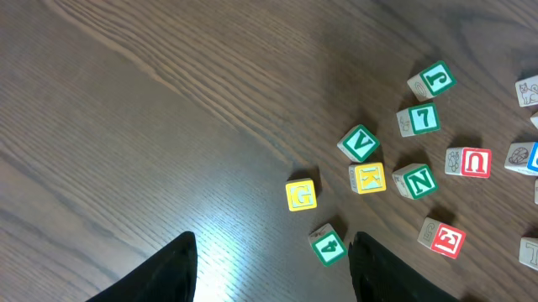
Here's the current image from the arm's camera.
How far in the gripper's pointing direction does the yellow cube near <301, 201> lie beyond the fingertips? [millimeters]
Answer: 169 millimeters
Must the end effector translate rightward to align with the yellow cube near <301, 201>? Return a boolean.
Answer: True
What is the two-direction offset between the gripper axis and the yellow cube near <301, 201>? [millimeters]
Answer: Right by 33 millimeters / down by 106 millimeters
